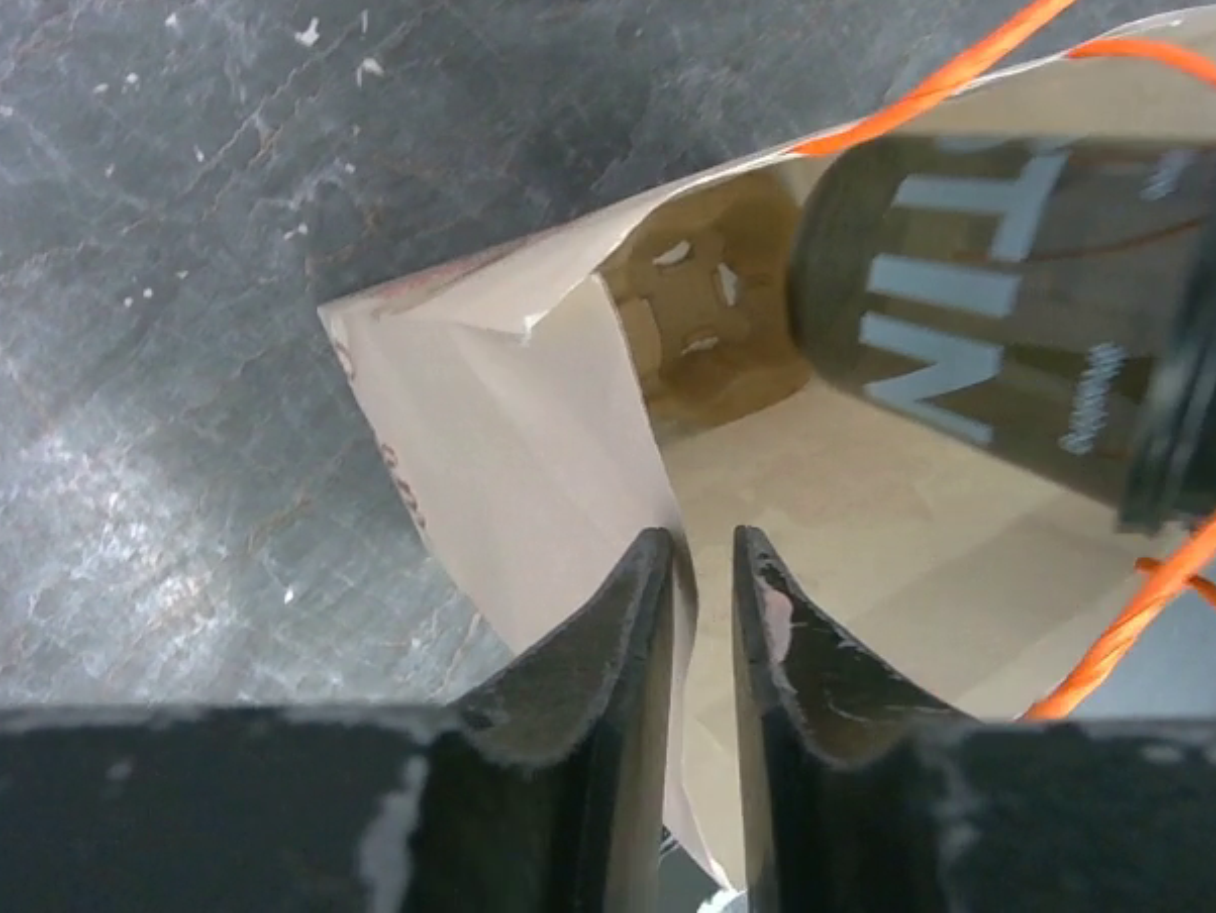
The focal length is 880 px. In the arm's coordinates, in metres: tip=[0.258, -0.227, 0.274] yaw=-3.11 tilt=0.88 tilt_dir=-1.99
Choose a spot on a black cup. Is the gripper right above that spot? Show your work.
Black cup: pixel (1033, 326)
Where the gripper would land: (422, 410)
Error right in the image ≈ 0.072 m
Error up in the image ≈ 0.036 m
Image right, in the arm's axes = (cos(yaw), sin(yaw)) = (cos(-3.11), sin(-3.11)) = (-1.000, -0.032)
Image up, in the arm's axes = (-sin(yaw), cos(yaw)) = (0.032, -1.000)
Move = error right * image right + error up * image up = 0.072 * (-1.000, -0.032) + 0.036 * (0.032, -1.000) = (-0.071, -0.038) m
New position = tip + move = (0.258, -0.227) + (-0.071, -0.038) = (0.187, -0.265) m
Distance to move = sqrt((-0.071)^2 + (-0.038)^2) = 0.081 m
Lined up (within 0.02 m)? 0.081 >= 0.02, so no
